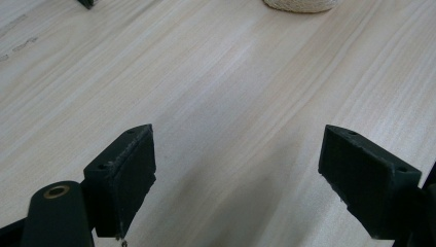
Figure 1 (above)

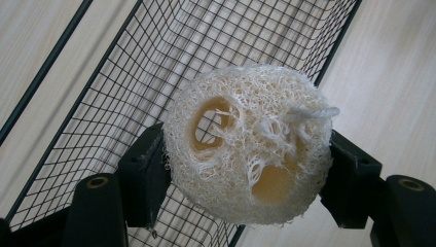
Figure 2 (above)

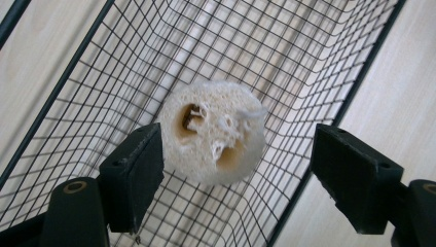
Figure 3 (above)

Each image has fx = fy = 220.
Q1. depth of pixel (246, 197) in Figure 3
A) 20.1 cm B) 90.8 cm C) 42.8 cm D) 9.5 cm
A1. A)

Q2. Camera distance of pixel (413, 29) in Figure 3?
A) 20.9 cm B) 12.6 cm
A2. A)

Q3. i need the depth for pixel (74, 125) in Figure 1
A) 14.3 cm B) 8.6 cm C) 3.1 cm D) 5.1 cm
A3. A)

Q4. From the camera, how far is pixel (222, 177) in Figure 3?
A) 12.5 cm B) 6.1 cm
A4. A)

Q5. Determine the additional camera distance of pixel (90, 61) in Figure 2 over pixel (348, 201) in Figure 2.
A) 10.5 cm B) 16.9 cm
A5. B)

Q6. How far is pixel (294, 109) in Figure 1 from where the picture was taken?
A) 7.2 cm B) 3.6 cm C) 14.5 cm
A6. C)

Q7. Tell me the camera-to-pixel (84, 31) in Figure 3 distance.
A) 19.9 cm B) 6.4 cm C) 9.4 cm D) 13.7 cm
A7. A)

